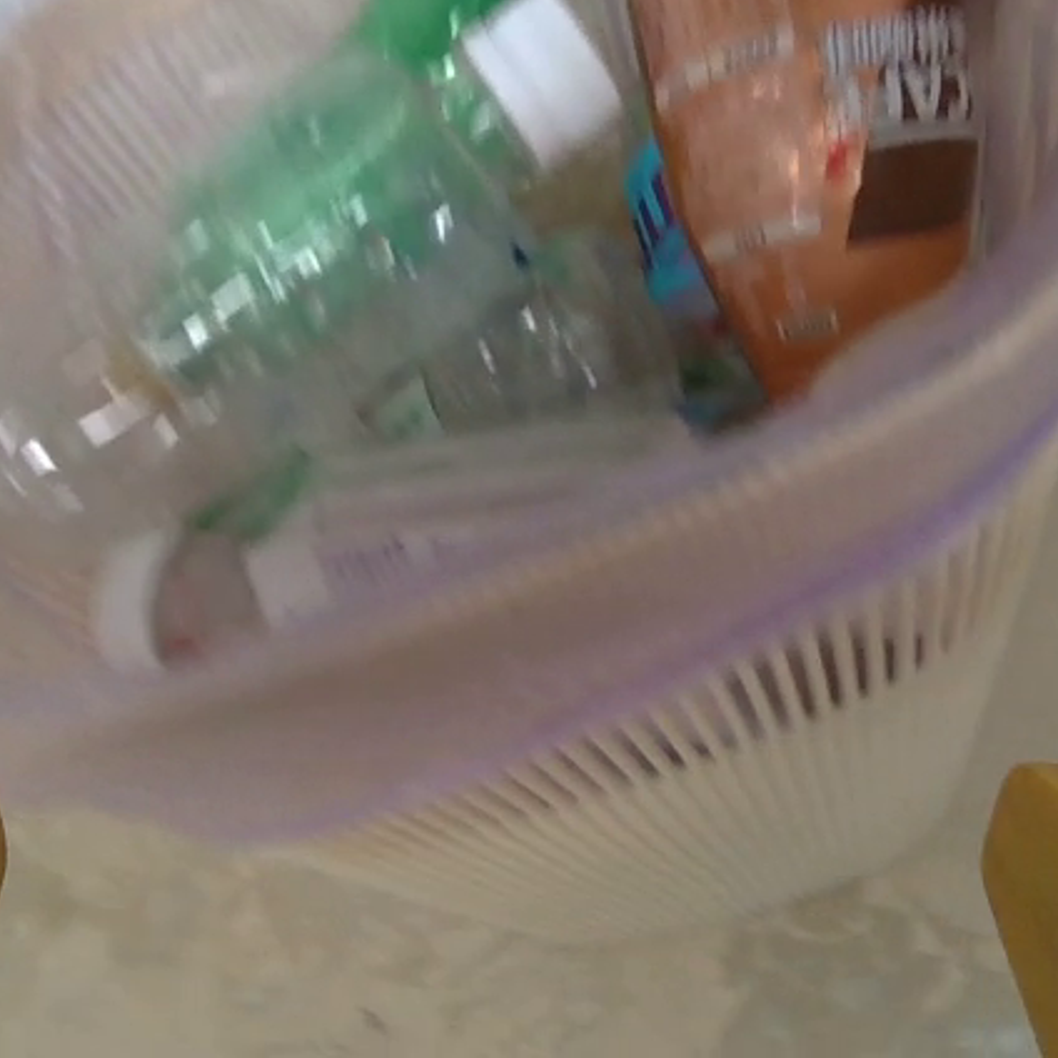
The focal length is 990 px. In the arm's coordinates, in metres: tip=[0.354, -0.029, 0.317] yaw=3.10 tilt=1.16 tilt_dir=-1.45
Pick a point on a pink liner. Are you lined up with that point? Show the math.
Pink liner: pixel (515, 682)
Going straight down, the gripper lands: below the picture
Offset right in the picture ≈ -0.012 m
Offset up in the picture ≈ 0.034 m
Picture right, in the arm's axes = (cos(yaw), sin(yaw)) = (cos(3.10), sin(3.10)) = (-0.999, 0.042)
Picture up, in the arm's axes = (-sin(yaw), cos(yaw)) = (-0.042, -0.999)
Move = offset right × picture right + offset up × picture up = -0.012 × (-0.999, 0.042) + 0.034 × (-0.042, -0.999) = (0.011, -0.034) m
New position = tip + move = (0.354, -0.029) + (0.011, -0.034) = (0.365, -0.063) m
Length of the move = √(0.011² + (-0.034)²) = 0.036 m
Lined up (within 0.02 m)? 0.036 ≥ 0.02, so no
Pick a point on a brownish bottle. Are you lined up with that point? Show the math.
Brownish bottle: pixel (789, 83)
Going straight down, the gripper lands: below the picture
Offset right in the picture ≈ 0.049 m
Offset up in the picture ≈ 0.130 m
Picture right, in the arm's axes = (cos(yaw), sin(yaw)) = (cos(3.10), sin(3.10)) = (-0.999, 0.042)
Picture up, in the arm's axes = (-sin(yaw), cos(yaw)) = (-0.042, -0.999)
Move = offset right × picture right + offset up × picture up = 0.049 × (-0.999, 0.042) + 0.130 × (-0.042, -0.999) = (-0.054, -0.128) m
New position = tip + move = (0.354, -0.029) + (-0.054, -0.128) = (0.300, -0.157) m
Length of the move = √((-0.054)² + (-0.128)²) = 0.139 m
Lined up (within 0.02 m)? 0.139 ≥ 0.02, so no
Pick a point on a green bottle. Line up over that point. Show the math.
Green bottle: pixel (330, 235)
Going straight down, the gripper lands: below the picture
Offset right in the picture ≈ -0.056 m
Offset up in the picture ≈ 0.152 m
Picture right, in the arm's axes = (cos(yaw), sin(yaw)) = (cos(3.10), sin(3.10)) = (-0.999, 0.042)
Picture up, in the arm's axes = (-sin(yaw), cos(yaw)) = (-0.042, -0.999)
Move = offset right × picture right + offset up × picture up = -0.056 × (-0.999, 0.042) + 0.152 × (-0.042, -0.999) = (0.050, -0.154) m
New position = tip + move = (0.354, -0.029) + (0.050, -0.154) = (0.404, -0.183) m
Length of the move = √(0.050² + (-0.154)²) = 0.162 m
Already lined up (within 0.02 m)? 0.162 ≥ 0.02, so no
